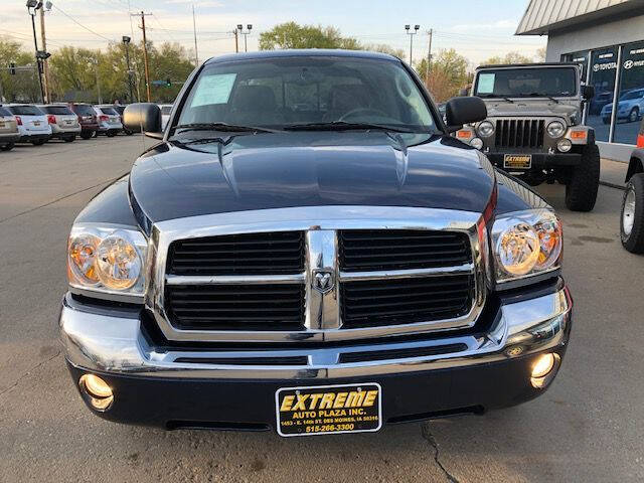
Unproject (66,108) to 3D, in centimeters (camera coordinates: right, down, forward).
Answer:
(-1142, -597, 2528)

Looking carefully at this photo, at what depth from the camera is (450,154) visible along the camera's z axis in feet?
8.30

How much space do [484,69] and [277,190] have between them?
25.6 feet

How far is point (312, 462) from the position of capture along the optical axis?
2367 millimetres

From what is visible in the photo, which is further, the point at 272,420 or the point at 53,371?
the point at 53,371

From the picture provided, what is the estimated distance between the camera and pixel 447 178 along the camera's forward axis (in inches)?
85.0

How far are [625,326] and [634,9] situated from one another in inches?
484

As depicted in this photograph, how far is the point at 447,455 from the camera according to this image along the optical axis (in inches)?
94.6

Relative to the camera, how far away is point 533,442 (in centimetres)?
249

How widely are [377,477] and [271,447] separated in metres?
0.49

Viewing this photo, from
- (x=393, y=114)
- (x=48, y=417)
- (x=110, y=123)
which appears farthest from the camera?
(x=110, y=123)

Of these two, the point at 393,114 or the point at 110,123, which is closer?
the point at 393,114

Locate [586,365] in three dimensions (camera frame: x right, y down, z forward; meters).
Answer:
(1.50, 0.70, 3.20)

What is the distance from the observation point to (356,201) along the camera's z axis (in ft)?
6.33

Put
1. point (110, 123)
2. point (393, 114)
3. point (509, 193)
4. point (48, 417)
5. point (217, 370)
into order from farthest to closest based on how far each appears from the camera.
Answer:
point (110, 123)
point (393, 114)
point (48, 417)
point (509, 193)
point (217, 370)

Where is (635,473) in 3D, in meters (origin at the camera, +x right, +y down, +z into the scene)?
(1.26, 0.93, 2.27)

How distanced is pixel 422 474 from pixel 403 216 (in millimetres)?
1106

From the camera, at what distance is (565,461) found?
2.36 meters

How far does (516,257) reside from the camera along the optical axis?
2064 millimetres

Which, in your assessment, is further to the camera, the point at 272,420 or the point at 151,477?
the point at 151,477

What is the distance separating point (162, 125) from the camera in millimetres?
3883

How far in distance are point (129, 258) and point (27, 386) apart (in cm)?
156

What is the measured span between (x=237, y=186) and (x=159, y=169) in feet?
1.75
